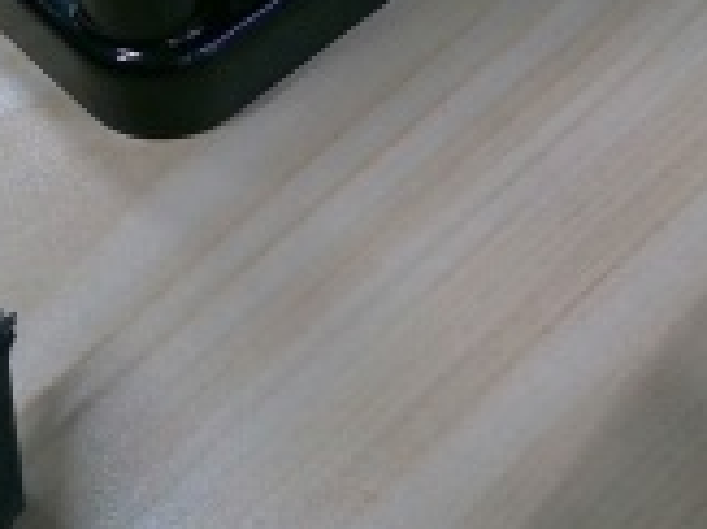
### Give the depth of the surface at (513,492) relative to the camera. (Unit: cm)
approximately 10.1 cm

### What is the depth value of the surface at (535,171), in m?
approximately 0.122 m

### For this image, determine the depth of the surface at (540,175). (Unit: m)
approximately 0.122 m

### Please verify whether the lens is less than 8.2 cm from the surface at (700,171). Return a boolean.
false

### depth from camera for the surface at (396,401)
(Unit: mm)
approximately 106 mm

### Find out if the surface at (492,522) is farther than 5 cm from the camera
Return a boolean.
true

